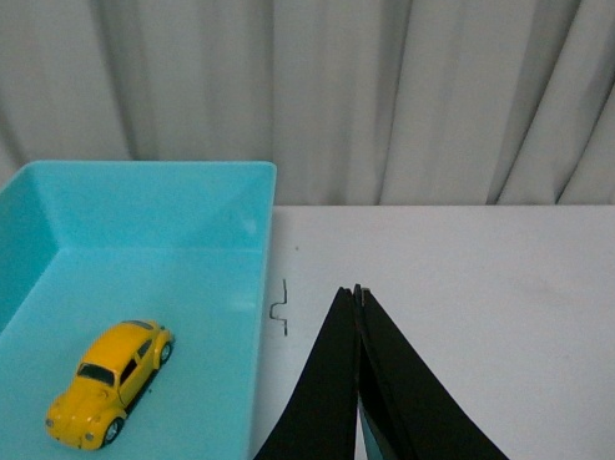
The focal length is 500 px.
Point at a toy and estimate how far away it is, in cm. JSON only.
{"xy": [87, 416], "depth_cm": 32.3}
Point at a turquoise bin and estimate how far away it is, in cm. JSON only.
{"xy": [79, 248], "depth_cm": 52.6}
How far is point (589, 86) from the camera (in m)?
0.524
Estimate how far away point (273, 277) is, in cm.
50.0
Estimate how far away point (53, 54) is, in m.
0.485
